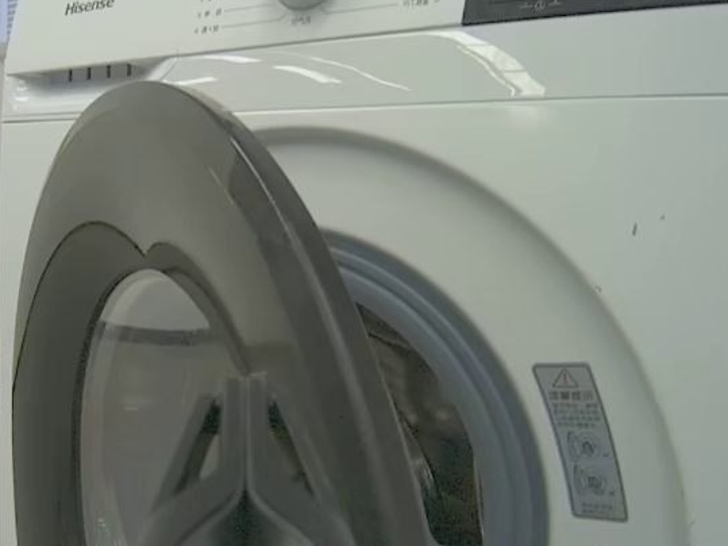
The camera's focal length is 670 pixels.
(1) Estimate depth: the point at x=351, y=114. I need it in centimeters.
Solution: 38.3 cm
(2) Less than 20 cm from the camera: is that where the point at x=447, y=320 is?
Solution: no
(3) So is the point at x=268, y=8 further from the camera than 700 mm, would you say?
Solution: no
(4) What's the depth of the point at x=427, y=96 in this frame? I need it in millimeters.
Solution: 361 mm
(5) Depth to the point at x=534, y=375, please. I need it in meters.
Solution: 0.364 m
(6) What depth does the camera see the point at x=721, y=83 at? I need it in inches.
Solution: 12.1 in
